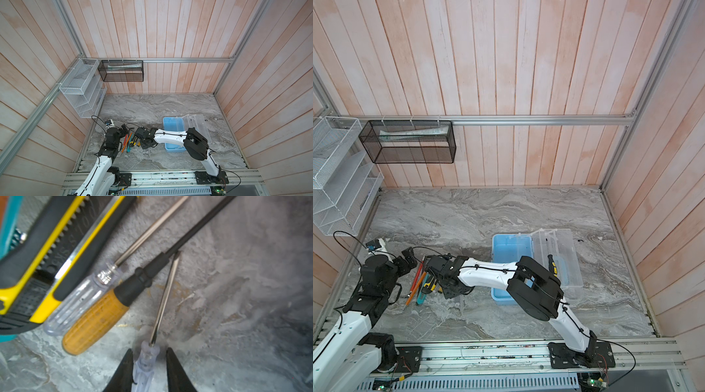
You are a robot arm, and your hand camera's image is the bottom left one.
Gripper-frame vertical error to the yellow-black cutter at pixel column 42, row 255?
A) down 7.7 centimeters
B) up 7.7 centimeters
B
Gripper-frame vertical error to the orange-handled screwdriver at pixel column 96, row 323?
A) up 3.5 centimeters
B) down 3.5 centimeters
A
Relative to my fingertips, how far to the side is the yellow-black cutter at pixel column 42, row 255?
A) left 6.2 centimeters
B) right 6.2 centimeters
A
